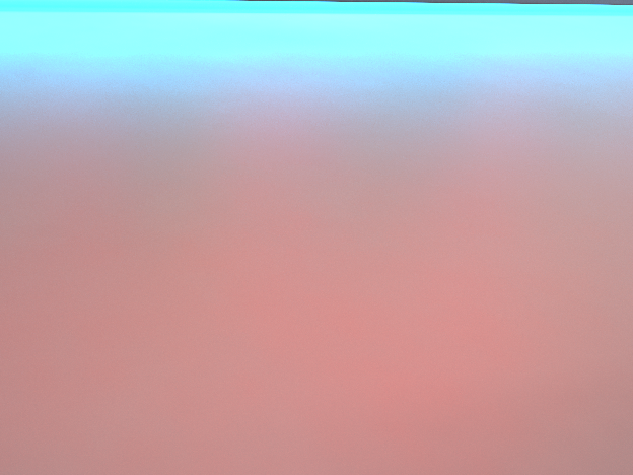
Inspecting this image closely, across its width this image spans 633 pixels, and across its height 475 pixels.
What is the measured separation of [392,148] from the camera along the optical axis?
56.2 inches

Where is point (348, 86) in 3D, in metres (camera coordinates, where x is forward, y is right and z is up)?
(1.76, 0.06, 0.29)

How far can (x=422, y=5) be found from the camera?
8.70ft

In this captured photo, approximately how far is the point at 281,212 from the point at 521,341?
0.39 m

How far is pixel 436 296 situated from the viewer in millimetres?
969

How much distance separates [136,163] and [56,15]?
3.47 feet

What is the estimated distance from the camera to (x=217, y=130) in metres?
1.46

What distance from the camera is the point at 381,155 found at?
4.57 feet

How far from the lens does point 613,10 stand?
2.79 metres

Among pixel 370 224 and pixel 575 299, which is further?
pixel 370 224

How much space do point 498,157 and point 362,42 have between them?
81cm

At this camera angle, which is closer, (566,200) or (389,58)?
(566,200)

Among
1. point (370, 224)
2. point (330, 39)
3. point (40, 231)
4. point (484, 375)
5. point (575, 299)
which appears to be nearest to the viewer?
point (484, 375)

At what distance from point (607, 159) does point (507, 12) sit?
1.30 metres

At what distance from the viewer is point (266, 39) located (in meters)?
2.10

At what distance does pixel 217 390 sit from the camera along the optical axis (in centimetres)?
78

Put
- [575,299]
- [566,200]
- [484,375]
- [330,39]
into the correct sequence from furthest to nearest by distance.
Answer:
1. [330,39]
2. [566,200]
3. [575,299]
4. [484,375]

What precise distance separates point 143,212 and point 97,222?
0.20 feet

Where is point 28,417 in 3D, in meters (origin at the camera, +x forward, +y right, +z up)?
(0.73, -0.23, -0.15)

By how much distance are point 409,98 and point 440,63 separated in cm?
32

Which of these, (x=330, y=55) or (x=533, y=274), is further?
(x=330, y=55)

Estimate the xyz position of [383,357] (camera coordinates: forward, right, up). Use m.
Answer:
(0.85, 0.06, -0.11)

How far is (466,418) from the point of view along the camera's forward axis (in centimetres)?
76
